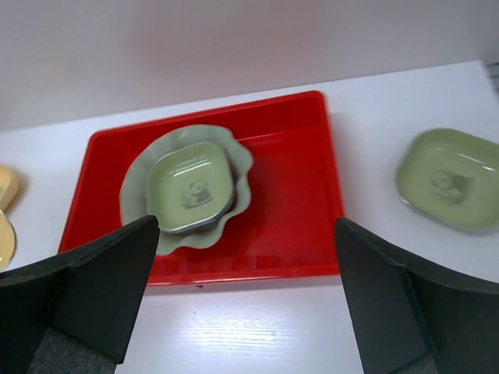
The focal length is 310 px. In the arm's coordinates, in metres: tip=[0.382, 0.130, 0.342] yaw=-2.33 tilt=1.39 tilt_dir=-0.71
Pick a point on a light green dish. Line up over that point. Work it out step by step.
Light green dish: at (447, 173)
Spot straight below the gripper: (315, 310)
Gap right in the image ≈ 0.214 m
Gap up in the image ≈ 0.185 m
Image right, in the arm's axes = (cos(yaw), sin(yaw)) = (cos(-2.33), sin(-2.33)) = (-0.688, -0.725)
Image up, in the arm's axes = (-sin(yaw), cos(yaw)) = (0.725, -0.688)
Move = gap right × image right + gap up × image up = 0.214 × (-0.688, -0.725) + 0.185 × (0.725, -0.688) = (-0.013, -0.282) m
New position = tip + move = (0.382, 0.130) + (-0.013, -0.282) = (0.369, -0.152) m
Length of the move = √((-0.013)² + (-0.282)²) = 0.282 m
Lined up before the move (within 0.02 m)? 0.282 ≥ 0.02, so no
